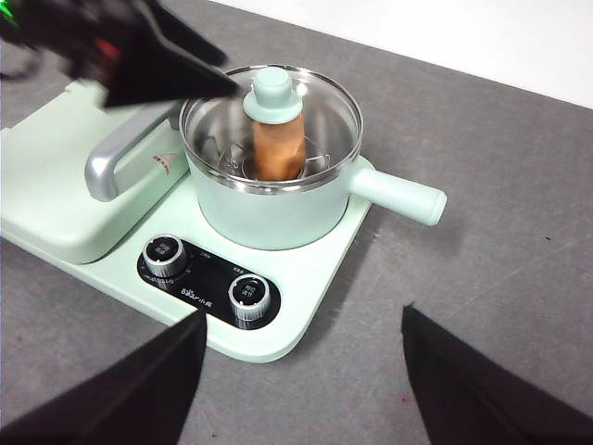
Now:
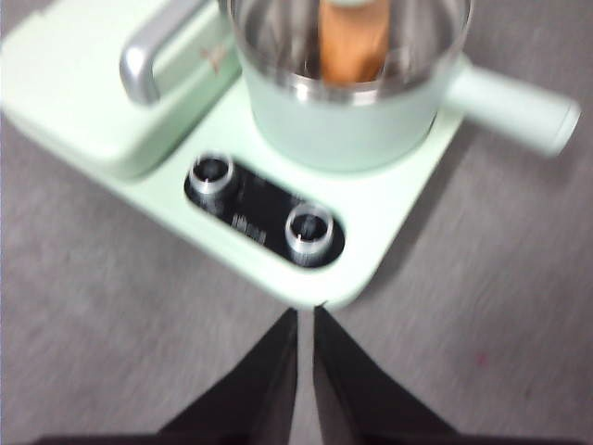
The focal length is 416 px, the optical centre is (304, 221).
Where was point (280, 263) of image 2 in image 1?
[225, 327]
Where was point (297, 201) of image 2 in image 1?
[238, 273]
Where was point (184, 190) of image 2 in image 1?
[137, 269]
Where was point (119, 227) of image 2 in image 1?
[73, 310]
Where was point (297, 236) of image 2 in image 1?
[239, 303]
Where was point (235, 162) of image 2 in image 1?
[184, 244]
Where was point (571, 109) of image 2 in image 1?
[438, 192]
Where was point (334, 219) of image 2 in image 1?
[270, 286]
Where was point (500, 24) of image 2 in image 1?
[397, 130]
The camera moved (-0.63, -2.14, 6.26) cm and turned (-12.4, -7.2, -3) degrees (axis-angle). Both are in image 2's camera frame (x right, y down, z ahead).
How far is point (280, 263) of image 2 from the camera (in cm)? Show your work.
Same point in image 1: (225, 327)
Lens distortion: small
With the camera's turn undone = (225, 327) rotated by (12.4, 7.2, 3) degrees = (277, 231)
Disparity in y = 231 − 263 = -32 px
Pixels from centre = 231 − 221 = 10 px
Depth = (focal length × move down − pixels from centre × move ahead) / disparity = (416 × (-2.14) − 10 × 6.26) / (-32) = (-890.24 − 62.6) / (-32) = -952.84 / (-32) = 29.8 cm
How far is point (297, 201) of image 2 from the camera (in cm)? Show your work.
Same point in image 1: (238, 273)
Lens distortion: small
With the camera's turn undone = (238, 273) rotated by (12.4, 7.2, 3) degrees = (291, 180)
Disparity in y = 180 − 201 = -21 px
Pixels from centre = 180 − 221 = -41 px
Depth = (focal length × move down − pixels from centre × move ahead) / disparity = (416 × (-2.14) − (-41) × 6.26) / (-21) = (-890.24 − (-256.66)) / (-21) = -633.58 / (-21) = 30.2 cm
